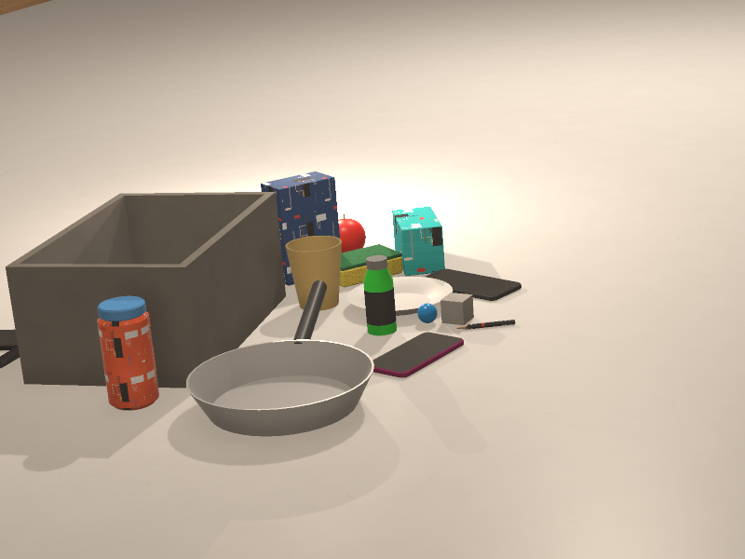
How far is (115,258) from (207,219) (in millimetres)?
155

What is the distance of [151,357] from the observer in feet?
6.218

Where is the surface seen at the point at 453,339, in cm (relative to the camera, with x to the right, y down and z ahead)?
(11.2, 8.3, 203.4)

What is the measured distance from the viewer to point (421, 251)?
2.344 metres

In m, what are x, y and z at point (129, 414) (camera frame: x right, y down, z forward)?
(-0.313, 0.174, 1.888)

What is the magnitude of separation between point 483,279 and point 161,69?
251.6 cm

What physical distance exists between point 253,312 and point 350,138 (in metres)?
1.288

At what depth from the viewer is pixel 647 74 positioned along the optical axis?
384.7 cm

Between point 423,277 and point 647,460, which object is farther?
point 423,277

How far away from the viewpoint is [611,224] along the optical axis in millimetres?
2541

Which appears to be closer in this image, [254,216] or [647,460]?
[647,460]

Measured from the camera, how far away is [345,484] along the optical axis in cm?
164.0

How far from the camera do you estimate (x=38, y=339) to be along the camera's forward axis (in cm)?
199.3

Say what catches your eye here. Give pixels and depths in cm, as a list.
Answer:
- box [418, 240]: 233.8 cm
- pan [283, 381]: 194.4 cm

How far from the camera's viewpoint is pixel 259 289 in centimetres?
218.1

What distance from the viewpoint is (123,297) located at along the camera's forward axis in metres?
1.904

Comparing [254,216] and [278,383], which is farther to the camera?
[254,216]

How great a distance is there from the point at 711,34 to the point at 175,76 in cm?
161.3
